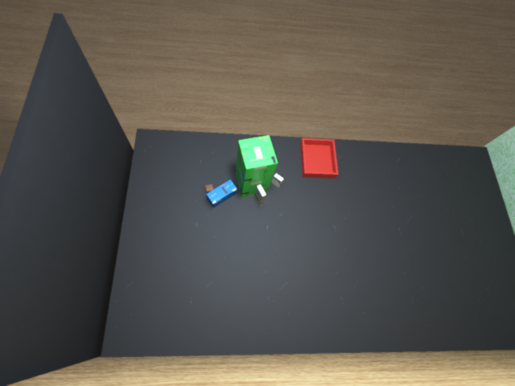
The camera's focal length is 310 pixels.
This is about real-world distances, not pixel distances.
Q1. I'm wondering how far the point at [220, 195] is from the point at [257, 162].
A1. About 0.23m.

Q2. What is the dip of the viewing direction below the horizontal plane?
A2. About 67°.

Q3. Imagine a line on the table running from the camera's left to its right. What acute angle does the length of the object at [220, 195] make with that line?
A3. About 36°.

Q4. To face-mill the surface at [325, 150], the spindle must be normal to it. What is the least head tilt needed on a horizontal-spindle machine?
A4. About 89°.

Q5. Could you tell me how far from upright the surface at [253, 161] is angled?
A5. About 90°.

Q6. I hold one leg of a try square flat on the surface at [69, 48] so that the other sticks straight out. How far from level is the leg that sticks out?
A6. About 0°.

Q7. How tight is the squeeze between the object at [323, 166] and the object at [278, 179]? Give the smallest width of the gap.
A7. About 0.09m.

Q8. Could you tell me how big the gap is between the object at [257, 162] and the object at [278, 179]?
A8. About 0.03m.

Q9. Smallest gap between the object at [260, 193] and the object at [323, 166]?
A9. About 0.20m.

